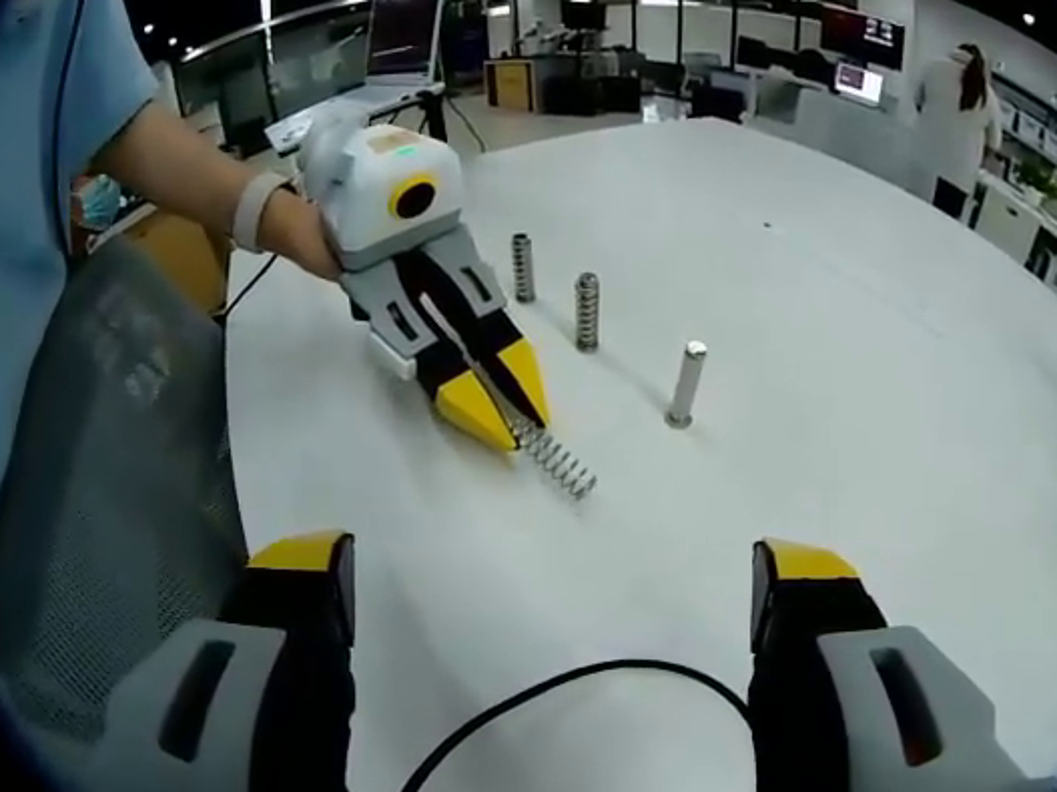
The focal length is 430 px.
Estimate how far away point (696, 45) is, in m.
4.046
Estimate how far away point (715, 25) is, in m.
3.758
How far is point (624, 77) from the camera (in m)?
4.056
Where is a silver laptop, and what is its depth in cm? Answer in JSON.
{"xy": [404, 25], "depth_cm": 51.0}
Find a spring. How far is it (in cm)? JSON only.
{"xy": [534, 440], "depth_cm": 22.3}
